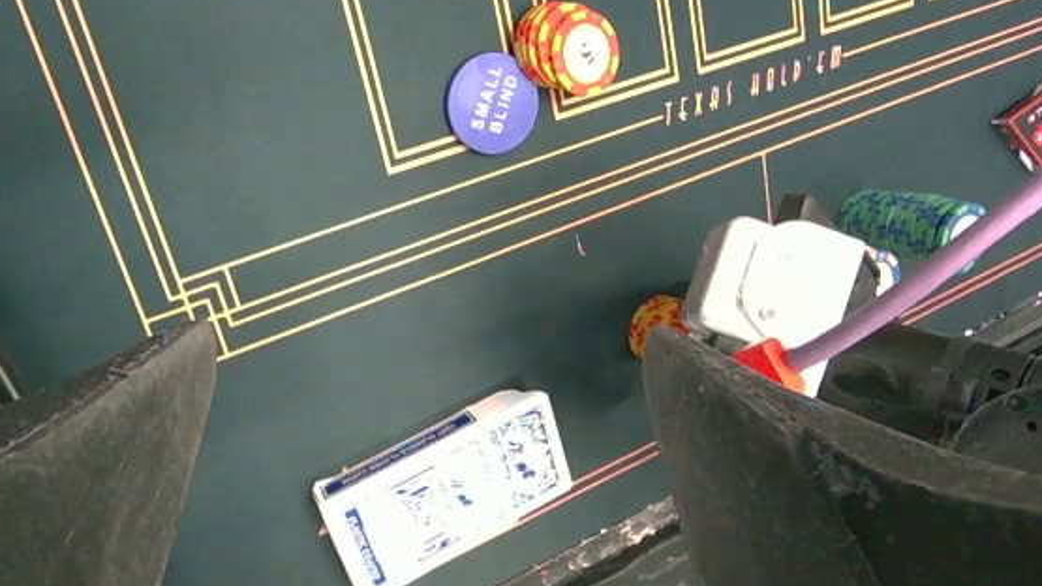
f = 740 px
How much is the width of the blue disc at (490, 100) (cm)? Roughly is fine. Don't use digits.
five centimetres
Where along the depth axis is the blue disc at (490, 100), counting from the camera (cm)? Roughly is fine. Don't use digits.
thirty-five centimetres
